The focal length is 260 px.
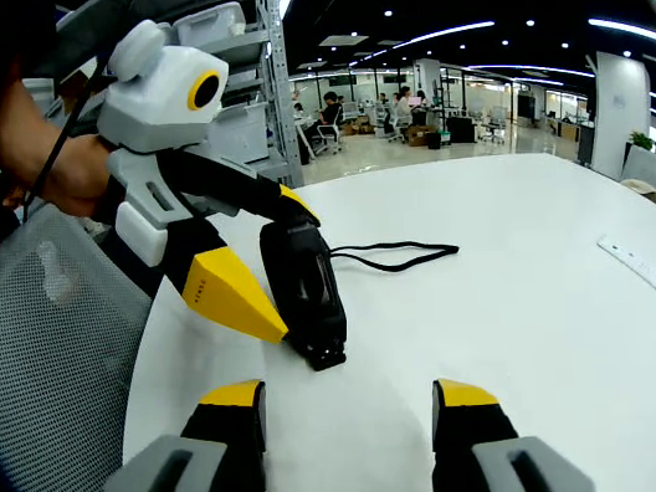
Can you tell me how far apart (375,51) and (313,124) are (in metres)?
3.17

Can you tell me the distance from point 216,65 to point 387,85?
6.64m

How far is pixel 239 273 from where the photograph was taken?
0.335ft

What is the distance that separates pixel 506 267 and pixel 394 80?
672.0cm

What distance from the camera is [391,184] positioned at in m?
0.47

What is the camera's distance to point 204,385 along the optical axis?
0.553ft

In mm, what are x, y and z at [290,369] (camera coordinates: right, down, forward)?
(-29, 89, 175)

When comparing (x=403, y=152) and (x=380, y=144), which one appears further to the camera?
(x=380, y=144)

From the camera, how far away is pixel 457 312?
0.19 meters

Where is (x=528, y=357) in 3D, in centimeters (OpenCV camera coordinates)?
(14.3, 7.9, 13.6)

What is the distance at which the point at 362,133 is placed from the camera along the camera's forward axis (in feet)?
17.88

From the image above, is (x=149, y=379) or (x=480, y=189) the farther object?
(x=480, y=189)

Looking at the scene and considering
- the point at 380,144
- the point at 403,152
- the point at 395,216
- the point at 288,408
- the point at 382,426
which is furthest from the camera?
the point at 380,144

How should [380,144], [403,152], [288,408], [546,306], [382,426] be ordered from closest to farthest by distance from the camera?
[382,426] < [288,408] < [546,306] < [403,152] < [380,144]

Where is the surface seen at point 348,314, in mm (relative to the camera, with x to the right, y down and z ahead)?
(17, 57, 213)

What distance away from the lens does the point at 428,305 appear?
0.20m

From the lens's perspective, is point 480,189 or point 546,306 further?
point 480,189

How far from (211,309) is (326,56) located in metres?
6.82

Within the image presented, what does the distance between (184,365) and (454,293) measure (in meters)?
0.25

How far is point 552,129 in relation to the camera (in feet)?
13.15

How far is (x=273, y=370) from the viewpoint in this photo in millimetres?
176

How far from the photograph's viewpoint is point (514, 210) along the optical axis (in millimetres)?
325

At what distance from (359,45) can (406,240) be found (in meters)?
6.48
